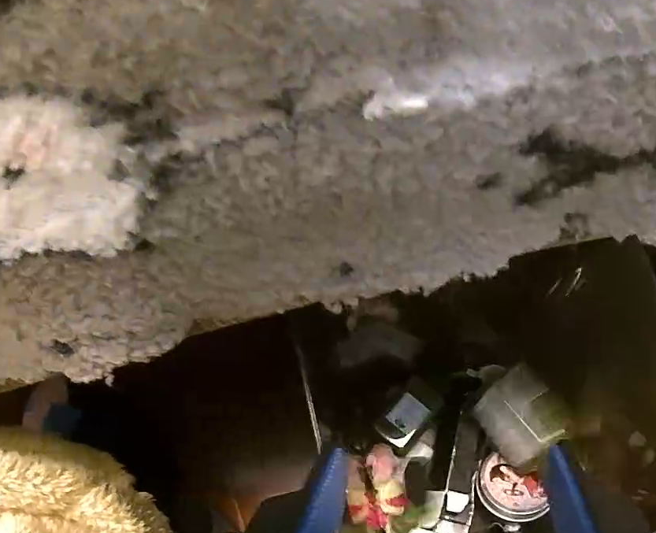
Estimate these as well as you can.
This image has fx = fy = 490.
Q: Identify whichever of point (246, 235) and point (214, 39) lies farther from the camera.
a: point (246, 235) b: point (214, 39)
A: a
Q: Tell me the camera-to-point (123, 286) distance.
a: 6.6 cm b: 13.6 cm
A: b
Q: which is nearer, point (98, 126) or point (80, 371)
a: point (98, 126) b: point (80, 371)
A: a
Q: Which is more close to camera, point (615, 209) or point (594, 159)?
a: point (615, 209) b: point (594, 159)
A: b
